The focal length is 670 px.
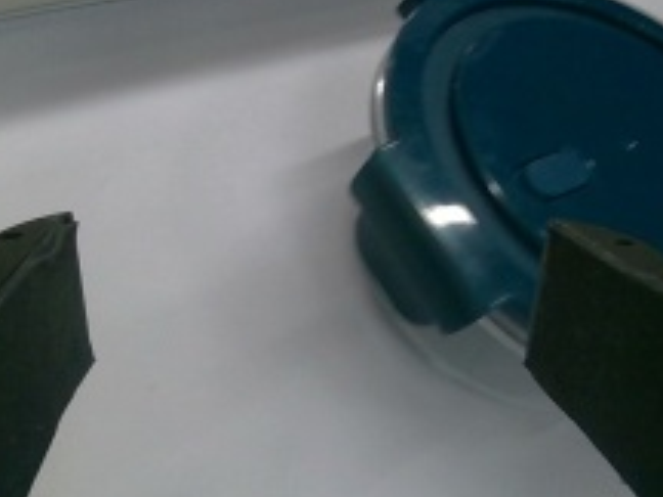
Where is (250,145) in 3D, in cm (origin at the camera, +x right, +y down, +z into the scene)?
(-3.1, -3.8, 25.0)

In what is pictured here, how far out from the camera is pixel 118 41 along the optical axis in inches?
10.03

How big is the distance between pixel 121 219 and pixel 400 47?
10.2 centimetres

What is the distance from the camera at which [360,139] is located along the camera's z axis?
271 mm

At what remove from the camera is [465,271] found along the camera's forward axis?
162 mm

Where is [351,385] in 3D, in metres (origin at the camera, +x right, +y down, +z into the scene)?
(0.006, 0.044, 0.213)

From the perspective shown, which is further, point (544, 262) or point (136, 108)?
point (136, 108)

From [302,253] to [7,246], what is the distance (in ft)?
0.483

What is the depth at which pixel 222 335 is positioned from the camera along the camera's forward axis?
0.206 m

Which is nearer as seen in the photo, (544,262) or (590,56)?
(544,262)

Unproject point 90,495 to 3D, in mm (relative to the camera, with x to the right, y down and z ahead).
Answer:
(-64, 66, 169)

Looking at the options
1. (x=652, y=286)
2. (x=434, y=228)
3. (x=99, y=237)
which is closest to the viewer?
(x=652, y=286)

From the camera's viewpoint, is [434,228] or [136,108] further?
[136,108]

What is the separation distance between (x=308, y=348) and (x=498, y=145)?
84 millimetres

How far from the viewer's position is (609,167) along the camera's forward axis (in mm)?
196

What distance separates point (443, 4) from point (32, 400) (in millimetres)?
176

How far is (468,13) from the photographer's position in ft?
0.713

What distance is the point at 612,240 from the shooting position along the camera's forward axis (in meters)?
0.100

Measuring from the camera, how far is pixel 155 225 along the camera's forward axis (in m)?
0.218

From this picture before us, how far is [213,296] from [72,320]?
11.3 centimetres

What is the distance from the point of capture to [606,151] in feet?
0.652

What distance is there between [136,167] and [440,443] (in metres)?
0.137

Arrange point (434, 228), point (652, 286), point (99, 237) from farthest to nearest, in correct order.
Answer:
1. point (99, 237)
2. point (434, 228)
3. point (652, 286)
